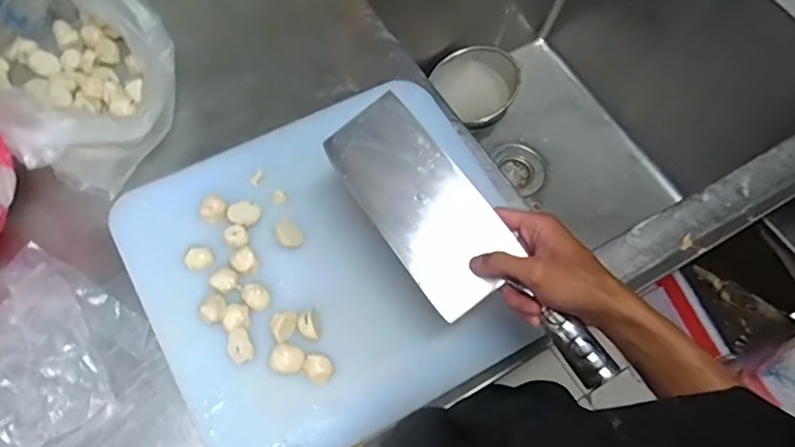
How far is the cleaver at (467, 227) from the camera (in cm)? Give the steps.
Endpoints: (366, 107), (587, 389)
Actual size ≈ 32.4 cm
Apparent size = √((587 - 366)² + (389 - 107)²) = 358 px
Focal length ≈ 510 px
Distance from the camera = focal length × actual size / apparent size = 510 × 32.4 / 358 = 46.2 cm
